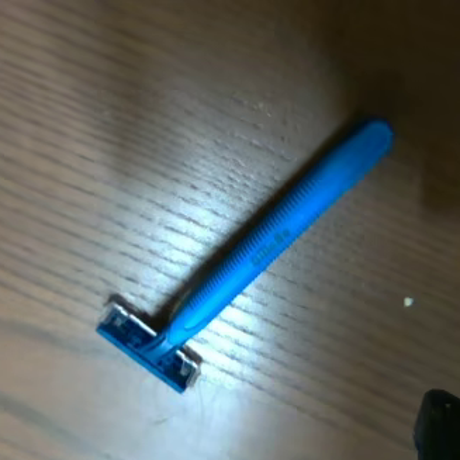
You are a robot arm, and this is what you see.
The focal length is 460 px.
How far does the TCP still need to travel forward to reach the level of the blue razor? Roughly is fine. Answer: 56 millimeters.
Sighting down the gripper, is the blue razor within 40 millimeters of that line? Answer: Yes.
